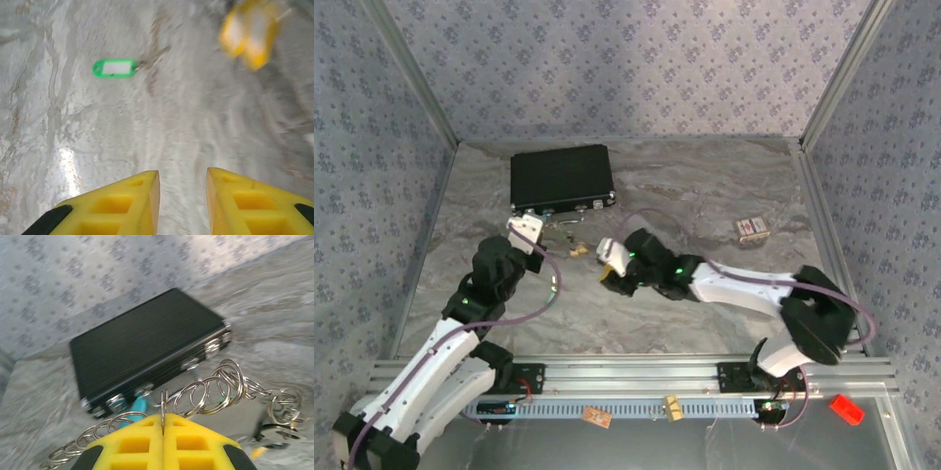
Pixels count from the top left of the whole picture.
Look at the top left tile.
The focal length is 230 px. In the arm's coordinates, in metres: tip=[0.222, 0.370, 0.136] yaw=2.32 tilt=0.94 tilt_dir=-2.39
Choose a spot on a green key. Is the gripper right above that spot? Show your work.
Green key: at (115, 67)
Spot straight below the gripper: (184, 199)
Gap right in the picture ≈ -0.073 m
Gap up in the picture ≈ 0.131 m
Picture right, in the arm's axes = (cos(yaw), sin(yaw)) = (cos(2.32), sin(2.32)) = (-0.681, 0.732)
Picture up, in the arm's axes = (-sin(yaw), cos(yaw)) = (-0.732, -0.681)
Move = gap right * picture right + gap up * picture up = -0.073 * (-0.681, 0.732) + 0.131 * (-0.732, -0.681) = (-0.046, -0.143) m
New position = tip + move = (0.222, 0.370) + (-0.046, -0.143) = (0.176, 0.227) m
Distance to move = sqrt((-0.046)^2 + (-0.143)^2) = 0.150 m
Lined up (within 0.02 m)? 0.150 >= 0.02, so no
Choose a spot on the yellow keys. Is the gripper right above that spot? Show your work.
Yellow keys: at (249, 34)
Spot straight below the gripper: (184, 199)
Gap right in the picture ≈ 0.047 m
Gap up in the picture ≈ 0.097 m
Picture right, in the arm's axes = (cos(yaw), sin(yaw)) = (cos(2.32), sin(2.32)) = (-0.681, 0.732)
Picture up, in the arm's axes = (-sin(yaw), cos(yaw)) = (-0.732, -0.681)
Move = gap right * picture right + gap up * picture up = 0.047 * (-0.681, 0.732) + 0.097 * (-0.732, -0.681) = (-0.103, -0.032) m
New position = tip + move = (0.222, 0.370) + (-0.103, -0.032) = (0.119, 0.338) m
Distance to move = sqrt((-0.103)^2 + (-0.032)^2) = 0.108 m
Lined up (within 0.02 m)? 0.108 >= 0.02, so no
